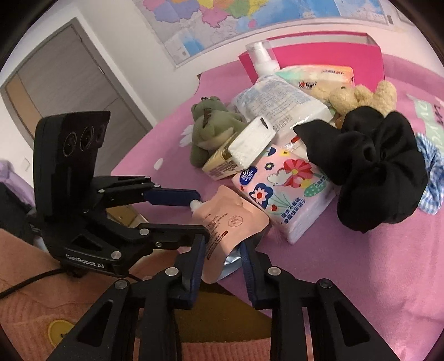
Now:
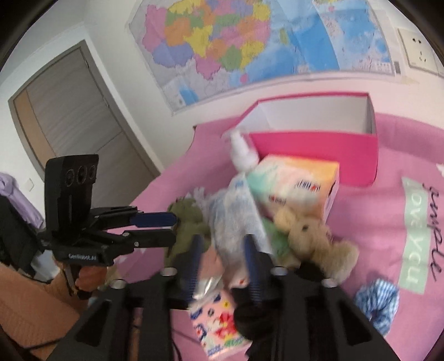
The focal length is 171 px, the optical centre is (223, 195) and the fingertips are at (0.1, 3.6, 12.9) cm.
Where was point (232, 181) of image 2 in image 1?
[258, 79]
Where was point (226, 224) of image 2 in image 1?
[263, 97]
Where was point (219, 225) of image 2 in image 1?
[254, 102]
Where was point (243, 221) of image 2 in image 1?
[282, 90]
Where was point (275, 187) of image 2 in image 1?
[303, 74]
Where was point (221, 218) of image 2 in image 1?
[256, 97]
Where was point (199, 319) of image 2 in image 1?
[256, 179]
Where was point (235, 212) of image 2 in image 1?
[270, 89]
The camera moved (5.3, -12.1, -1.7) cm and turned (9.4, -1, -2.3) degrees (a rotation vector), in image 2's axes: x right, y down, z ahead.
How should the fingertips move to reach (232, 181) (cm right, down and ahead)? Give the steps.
Same point in image 1: (258, 79)
Lens distortion: too large to triangulate
Estimated depth ≈ 25.8 cm
Right of the camera = (x − centre x) × depth / focal length = (232 − 223) × 25.8 / 171 = 1.4 cm
Down from the camera = (y − centre y) × depth / focal length = (181 − 195) × 25.8 / 171 = -2.1 cm
From the fingertips = (right, down, depth) − fingertips = (1.4, -2.1, 25.8) − (0.1, 3.6, 12.9) = (1.3, -5.7, 12.9) cm
Between the fingers? no
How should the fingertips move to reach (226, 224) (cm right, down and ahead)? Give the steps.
Same point in image 1: (263, 97)
Lens distortion: too large to triangulate
Estimated depth ≈ 21.3 cm
Right of the camera = (x − centre x) × depth / focal length = (226 − 223) × 21.3 / 171 = 0.4 cm
Down from the camera = (y − centre y) × depth / focal length = (224 − 195) × 21.3 / 171 = 3.6 cm
From the fingertips = (right, down, depth) − fingertips = (0.4, 3.6, 21.3) − (0.1, 3.6, 12.9) = (0.3, 0.0, 8.4) cm
Between the fingers? no
